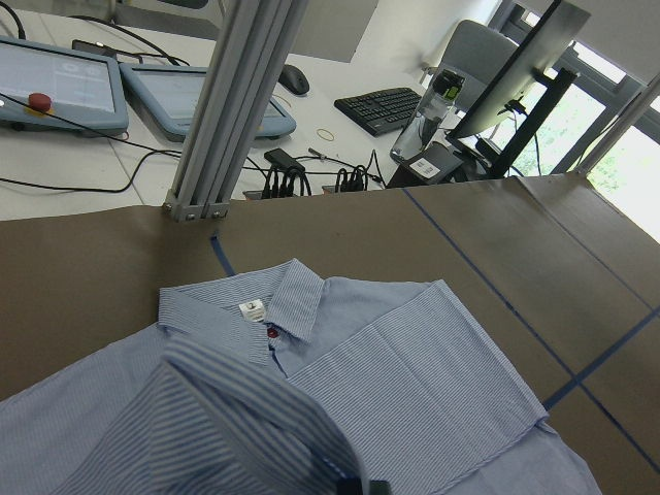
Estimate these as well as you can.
- Distance of pixel 309,411 from the lens? Reply in plain English.
- Somewhere near 6.6 inches.
- How far off is pixel 136,103 from whoever took this picture? Reply in plain English.
- About 33.6 inches.
- Find the depth of pixel 603,461. Reply in plain English.
- Around 22.1 inches.
- Length of the straight line joining pixel 470,472 and pixel 270,252? Reply in plain English.
- About 12.4 inches, straight-line.
- Please tell me the depth of pixel 470,472 as seen from the camera. Reply in plain English.
- 17.9 inches from the camera.
- Estimate the camera's range to pixel 270,252. Reply in plain English.
- About 22.5 inches from the camera.
